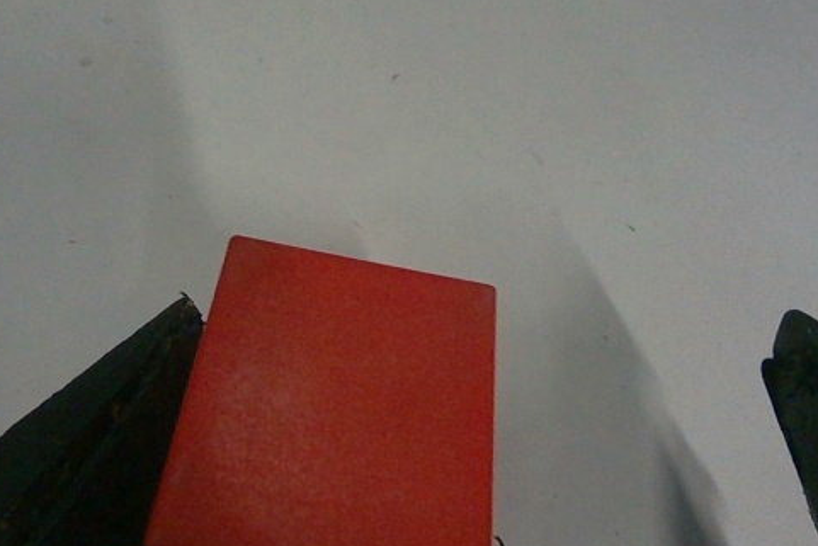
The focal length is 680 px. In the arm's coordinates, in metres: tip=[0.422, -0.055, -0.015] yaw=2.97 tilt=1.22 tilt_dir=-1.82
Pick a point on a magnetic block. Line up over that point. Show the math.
Magnetic block: at (322, 414)
Where the gripper would land: (486, 326)
Offset right in the picture ≈ -0.024 m
Offset up in the picture ≈ -0.020 m
Picture right, in the arm's axes = (cos(yaw), sin(yaw)) = (cos(2.97), sin(2.97)) = (-0.985, 0.171)
Picture up, in the arm's axes = (-sin(yaw), cos(yaw)) = (-0.171, -0.985)
Move = offset right × picture right + offset up × picture up = -0.024 × (-0.985, 0.171) + (-0.020) × (-0.171, -0.985) = (0.027, 0.016) m
New position = tip + move = (0.422, -0.055) + (0.027, 0.016) = (0.449, -0.039) m
Length of the move = √(0.027² + 0.016²) = 0.031 m
Lined up already (within 0.02 m)? 0.031 ≥ 0.02, so no
